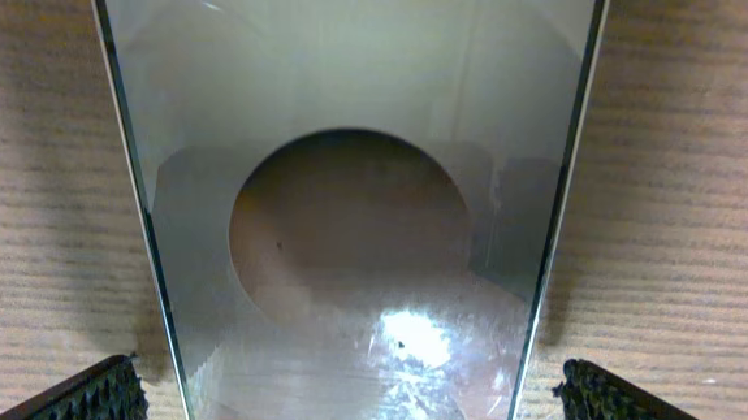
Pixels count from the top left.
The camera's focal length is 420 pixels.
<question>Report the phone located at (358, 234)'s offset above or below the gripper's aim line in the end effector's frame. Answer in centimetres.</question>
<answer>3.4 up</answer>
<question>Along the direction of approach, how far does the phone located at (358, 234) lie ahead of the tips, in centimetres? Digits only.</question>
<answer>0.7</answer>
